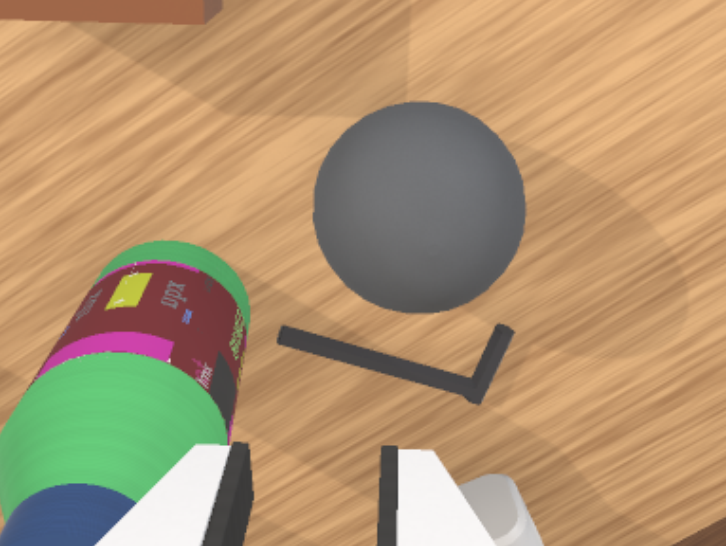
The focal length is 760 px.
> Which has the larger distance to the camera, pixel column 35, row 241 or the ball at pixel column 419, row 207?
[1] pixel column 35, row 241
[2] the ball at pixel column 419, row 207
1
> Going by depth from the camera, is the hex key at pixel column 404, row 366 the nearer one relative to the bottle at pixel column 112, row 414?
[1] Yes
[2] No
2
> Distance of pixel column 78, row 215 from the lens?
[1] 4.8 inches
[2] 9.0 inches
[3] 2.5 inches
2
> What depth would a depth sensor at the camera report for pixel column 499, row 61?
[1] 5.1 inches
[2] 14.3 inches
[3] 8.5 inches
3
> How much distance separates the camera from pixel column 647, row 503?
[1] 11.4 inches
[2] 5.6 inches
1
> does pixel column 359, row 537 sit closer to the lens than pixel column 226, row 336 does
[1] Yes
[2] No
2
